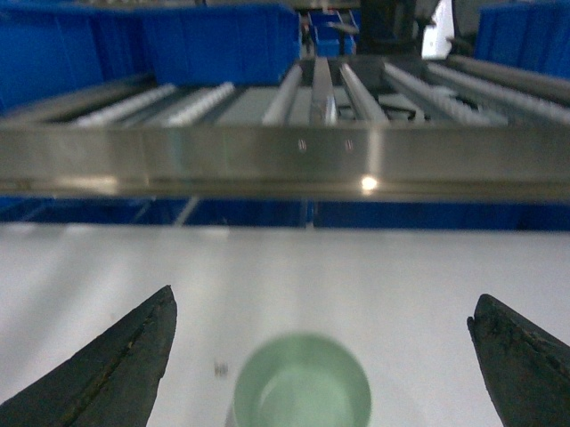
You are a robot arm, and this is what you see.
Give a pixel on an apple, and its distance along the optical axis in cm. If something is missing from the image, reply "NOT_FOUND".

NOT_FOUND

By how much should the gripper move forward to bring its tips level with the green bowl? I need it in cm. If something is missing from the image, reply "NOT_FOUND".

14.8cm from the fingertips.

